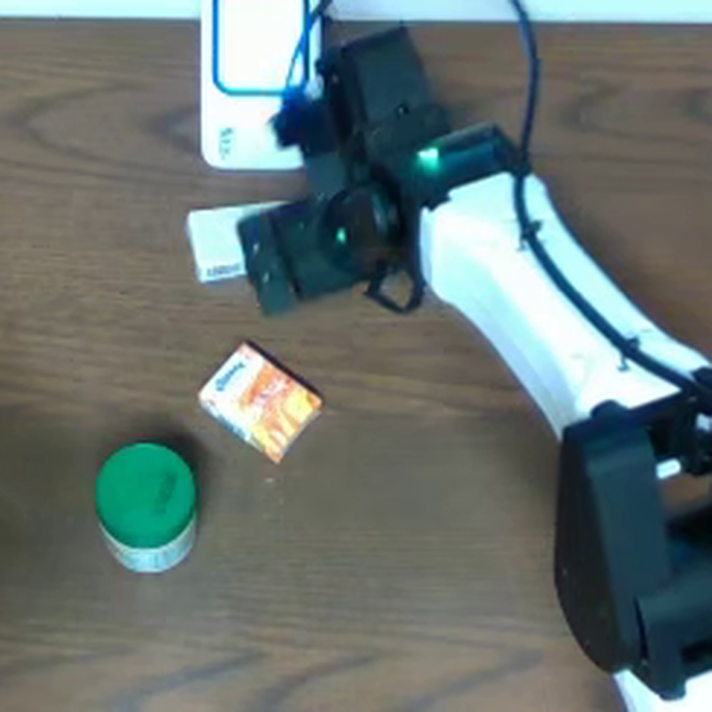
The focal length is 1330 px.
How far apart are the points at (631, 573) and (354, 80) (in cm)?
34.9
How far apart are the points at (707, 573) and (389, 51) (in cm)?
34.9
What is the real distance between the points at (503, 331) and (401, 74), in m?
0.187
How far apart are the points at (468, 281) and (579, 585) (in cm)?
16.6
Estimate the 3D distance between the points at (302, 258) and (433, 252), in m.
0.191
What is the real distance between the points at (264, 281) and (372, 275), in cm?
7.1
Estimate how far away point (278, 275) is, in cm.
88.5
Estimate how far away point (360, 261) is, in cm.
84.2
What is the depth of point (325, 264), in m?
0.872
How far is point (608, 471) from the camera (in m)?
0.544
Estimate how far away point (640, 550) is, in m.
0.559
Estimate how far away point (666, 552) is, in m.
0.562
